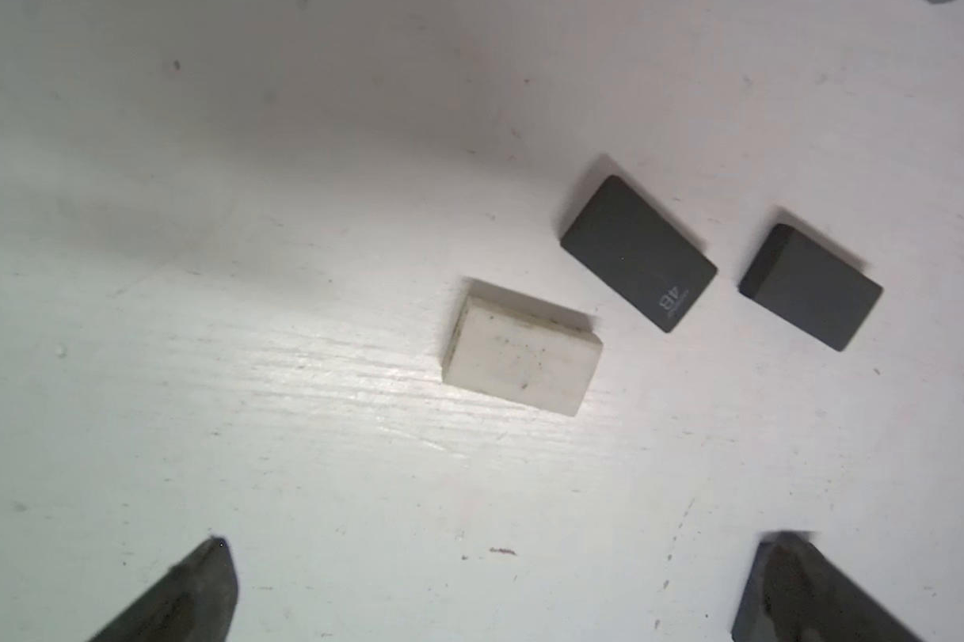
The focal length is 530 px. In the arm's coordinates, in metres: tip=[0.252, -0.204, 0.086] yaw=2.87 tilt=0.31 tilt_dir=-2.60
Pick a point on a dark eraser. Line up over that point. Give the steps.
Dark eraser: pixel (624, 243)
Going straight down, the gripper lands at: (455, 386)
Error right in the image ≈ 0.051 m
Error up in the image ≈ 0.038 m
Image right, in the arm's axes = (cos(yaw), sin(yaw)) = (cos(2.87), sin(2.87)) = (-0.963, 0.268)
Image up, in the arm's axes = (-sin(yaw), cos(yaw)) = (-0.268, -0.963)
Move = error right × image right + error up × image up = 0.051 × (-0.963, 0.268) + 0.038 × (-0.268, -0.963) = (-0.059, -0.023) m
New position = tip + move = (0.252, -0.204) + (-0.059, -0.023) = (0.193, -0.227) m
Distance to move = √((-0.059)² + (-0.023)²) = 0.063 m
Lined up before moving (within 0.02 m)? 0.063 ≥ 0.02, so no
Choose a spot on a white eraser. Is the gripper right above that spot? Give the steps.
White eraser: pixel (523, 358)
Going straight down, the gripper lands at: (455, 386)
Error right in the image ≈ 0.020 m
Error up in the image ≈ 0.007 m
Image right, in the arm's axes = (cos(yaw), sin(yaw)) = (cos(2.87), sin(2.87)) = (-0.963, 0.268)
Image up, in the arm's axes = (-sin(yaw), cos(yaw)) = (-0.268, -0.963)
Move = error right × image right + error up × image up = 0.020 × (-0.963, 0.268) + 0.007 × (-0.268, -0.963) = (-0.021, -0.001) m
New position = tip + move = (0.252, -0.204) + (-0.021, -0.001) = (0.231, -0.205) m
Distance to move = √((-0.021)² + (-0.001)²) = 0.021 m
Lined up (within 0.02 m)? 0.021 ≥ 0.02, so no
